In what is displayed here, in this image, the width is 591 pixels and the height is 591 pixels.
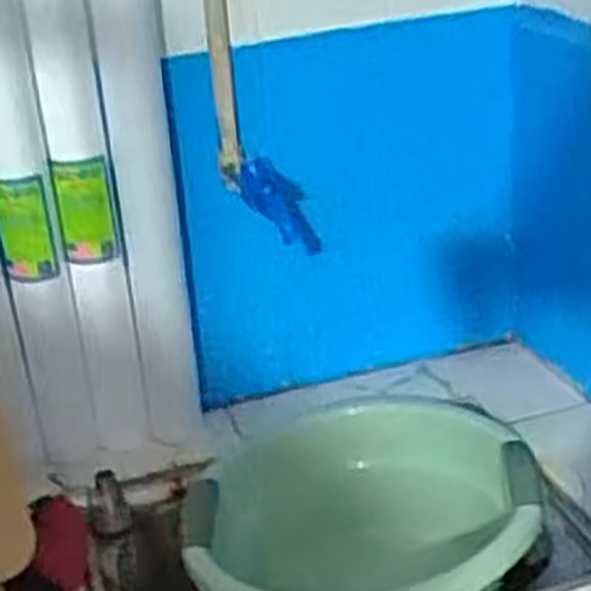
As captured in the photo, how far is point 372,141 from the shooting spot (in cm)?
132.8

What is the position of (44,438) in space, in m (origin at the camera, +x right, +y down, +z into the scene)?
(-0.287, 0.163, 1.280)

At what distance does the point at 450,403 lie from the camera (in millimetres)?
1274

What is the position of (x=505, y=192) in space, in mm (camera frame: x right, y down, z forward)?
(243, -119, 1304)

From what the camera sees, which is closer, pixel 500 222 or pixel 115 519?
pixel 115 519

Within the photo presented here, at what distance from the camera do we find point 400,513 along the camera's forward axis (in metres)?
1.220

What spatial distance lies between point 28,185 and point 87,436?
12.17 inches

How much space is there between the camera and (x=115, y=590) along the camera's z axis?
3.483 ft

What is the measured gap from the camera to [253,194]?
3.704 ft

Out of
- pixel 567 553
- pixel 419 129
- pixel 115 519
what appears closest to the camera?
pixel 567 553

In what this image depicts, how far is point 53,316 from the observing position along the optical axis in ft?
3.965

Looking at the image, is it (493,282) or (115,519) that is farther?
(493,282)

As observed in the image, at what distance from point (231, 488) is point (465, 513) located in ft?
0.868

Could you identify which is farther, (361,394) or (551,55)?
(361,394)

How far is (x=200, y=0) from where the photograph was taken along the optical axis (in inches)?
48.31

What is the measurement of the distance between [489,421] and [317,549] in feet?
0.792

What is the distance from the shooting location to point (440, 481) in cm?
122.9

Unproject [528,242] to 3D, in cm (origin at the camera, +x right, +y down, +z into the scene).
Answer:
(27.6, -6.3, 132.4)

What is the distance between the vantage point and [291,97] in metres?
1.235

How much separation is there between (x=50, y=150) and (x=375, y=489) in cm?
50.7

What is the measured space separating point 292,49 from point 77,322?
37.6cm

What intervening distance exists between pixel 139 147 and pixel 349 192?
26.7cm

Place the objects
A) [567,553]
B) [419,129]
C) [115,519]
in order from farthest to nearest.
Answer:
[419,129] → [115,519] → [567,553]
